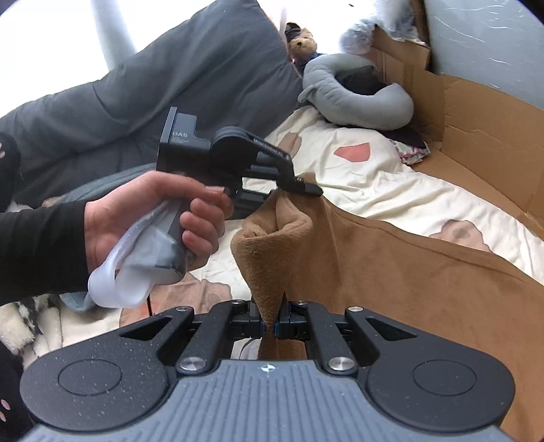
the surface at [420, 158] depth estimate (meters): 0.541
distance from the surface at [123, 146] to the surface at [420, 158] (meters): 0.766
Euclidean the surface at [210, 33]–the surface at [131, 98] (meters): 0.268
range to the surface at [123, 146] (meters): 0.556
